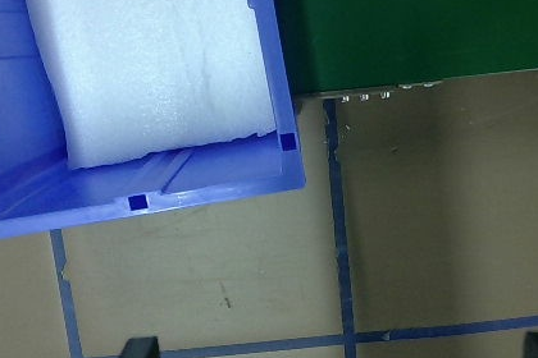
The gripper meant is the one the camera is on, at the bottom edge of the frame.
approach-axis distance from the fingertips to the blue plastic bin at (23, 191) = 231 mm
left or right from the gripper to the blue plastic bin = left
